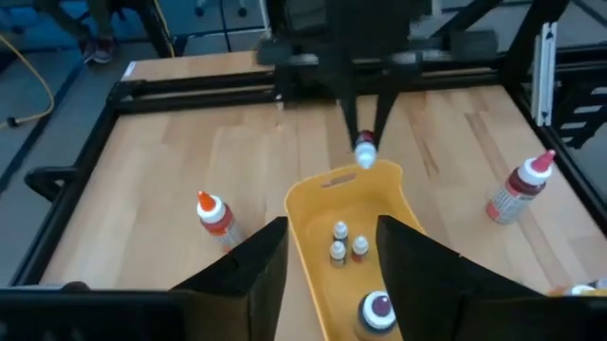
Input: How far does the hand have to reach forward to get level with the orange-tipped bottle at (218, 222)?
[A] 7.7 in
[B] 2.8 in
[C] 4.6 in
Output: A
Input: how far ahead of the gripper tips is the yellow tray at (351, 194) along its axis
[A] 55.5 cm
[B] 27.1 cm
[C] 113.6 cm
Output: B
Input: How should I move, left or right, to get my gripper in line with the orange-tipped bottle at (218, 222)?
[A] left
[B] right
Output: A
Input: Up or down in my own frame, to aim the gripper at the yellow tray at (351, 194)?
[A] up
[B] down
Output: B
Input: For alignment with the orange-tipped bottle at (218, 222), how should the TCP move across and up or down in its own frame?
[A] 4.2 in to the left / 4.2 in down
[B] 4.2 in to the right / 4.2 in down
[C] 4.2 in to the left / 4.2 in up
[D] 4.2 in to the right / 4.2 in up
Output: A
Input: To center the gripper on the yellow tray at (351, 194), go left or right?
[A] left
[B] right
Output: B
